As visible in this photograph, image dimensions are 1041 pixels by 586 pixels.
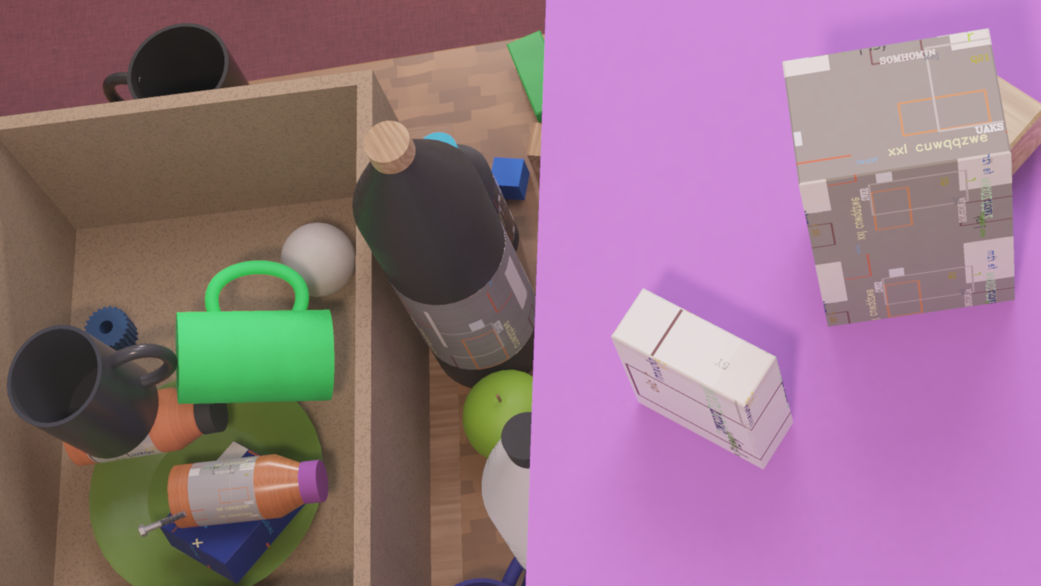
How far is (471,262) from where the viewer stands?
155.1 centimetres

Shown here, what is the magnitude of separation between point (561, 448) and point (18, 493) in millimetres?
682

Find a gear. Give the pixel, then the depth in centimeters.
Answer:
(112, 328), 178.2 centimeters

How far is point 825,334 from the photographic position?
1119mm

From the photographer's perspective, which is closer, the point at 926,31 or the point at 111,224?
the point at 926,31

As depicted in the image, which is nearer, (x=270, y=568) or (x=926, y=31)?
(x=926, y=31)

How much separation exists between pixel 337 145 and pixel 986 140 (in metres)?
0.833

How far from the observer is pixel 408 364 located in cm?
167.4

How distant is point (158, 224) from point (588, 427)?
31.24 inches

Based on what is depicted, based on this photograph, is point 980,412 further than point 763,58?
No

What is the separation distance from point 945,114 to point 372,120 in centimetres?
71.9

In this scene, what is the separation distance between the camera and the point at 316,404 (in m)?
1.745

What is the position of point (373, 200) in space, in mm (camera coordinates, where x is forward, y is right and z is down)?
(1503, -95, -60)

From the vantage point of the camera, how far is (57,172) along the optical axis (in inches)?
69.50

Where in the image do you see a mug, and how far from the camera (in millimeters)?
[69, 379], 1692 millimeters

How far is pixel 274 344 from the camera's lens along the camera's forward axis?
5.382ft

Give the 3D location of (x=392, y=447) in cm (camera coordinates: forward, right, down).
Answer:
(159.7, -8.9, 10.6)

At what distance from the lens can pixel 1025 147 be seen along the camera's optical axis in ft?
3.684

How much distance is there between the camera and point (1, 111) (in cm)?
273.1
